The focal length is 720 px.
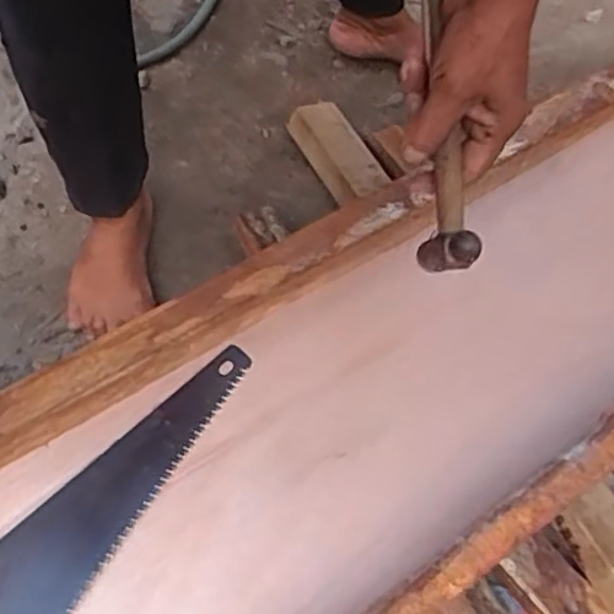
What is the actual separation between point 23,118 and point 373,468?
2.217ft

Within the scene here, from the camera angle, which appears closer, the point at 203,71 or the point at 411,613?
the point at 411,613

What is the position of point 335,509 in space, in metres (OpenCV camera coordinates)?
(0.022, 0.163, 0.580)

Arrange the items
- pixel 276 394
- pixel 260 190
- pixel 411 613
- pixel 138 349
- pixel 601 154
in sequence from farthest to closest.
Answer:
pixel 260 190 → pixel 601 154 → pixel 276 394 → pixel 138 349 → pixel 411 613

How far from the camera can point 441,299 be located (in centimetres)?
71.5

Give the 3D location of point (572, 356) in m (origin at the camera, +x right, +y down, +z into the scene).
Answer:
(0.242, 0.046, 0.688)

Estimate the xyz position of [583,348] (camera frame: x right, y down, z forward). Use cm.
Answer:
(25.6, 3.9, 69.8)

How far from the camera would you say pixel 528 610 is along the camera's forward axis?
2.406ft

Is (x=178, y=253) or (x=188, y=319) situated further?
(x=178, y=253)

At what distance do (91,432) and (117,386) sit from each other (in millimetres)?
48

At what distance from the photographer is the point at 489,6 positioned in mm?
475

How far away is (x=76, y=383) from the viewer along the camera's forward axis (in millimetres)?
548

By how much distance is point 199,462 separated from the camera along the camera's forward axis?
0.588 m

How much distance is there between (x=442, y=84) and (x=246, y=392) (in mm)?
294

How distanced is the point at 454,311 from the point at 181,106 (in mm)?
515

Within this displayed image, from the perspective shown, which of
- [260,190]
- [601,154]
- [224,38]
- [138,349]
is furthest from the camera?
[224,38]

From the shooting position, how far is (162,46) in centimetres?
102.1

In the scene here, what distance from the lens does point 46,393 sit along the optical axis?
0.539 m

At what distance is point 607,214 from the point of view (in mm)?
812

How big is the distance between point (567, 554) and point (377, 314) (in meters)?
0.313

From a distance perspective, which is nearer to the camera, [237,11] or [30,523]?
[30,523]

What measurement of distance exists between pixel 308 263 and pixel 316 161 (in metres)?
0.350

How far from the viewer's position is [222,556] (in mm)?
553
